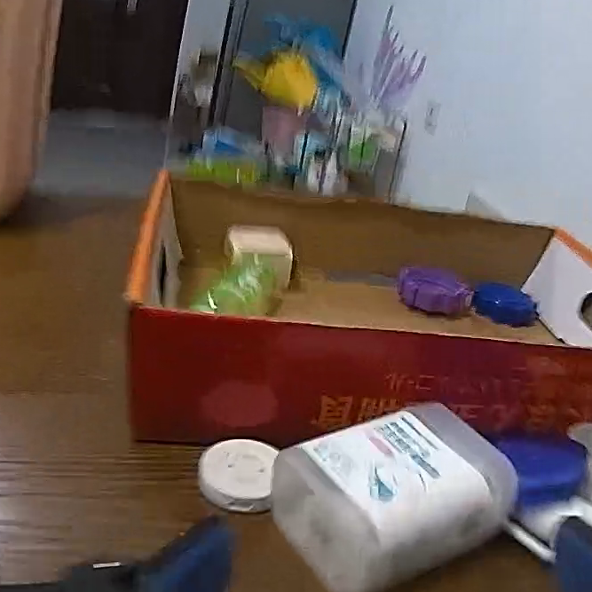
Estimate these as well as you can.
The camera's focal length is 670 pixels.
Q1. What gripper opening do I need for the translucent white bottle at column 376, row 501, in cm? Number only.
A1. 6.6

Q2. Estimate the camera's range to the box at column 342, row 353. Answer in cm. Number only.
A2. 29.6

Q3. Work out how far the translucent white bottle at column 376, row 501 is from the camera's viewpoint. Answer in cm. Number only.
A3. 23.7

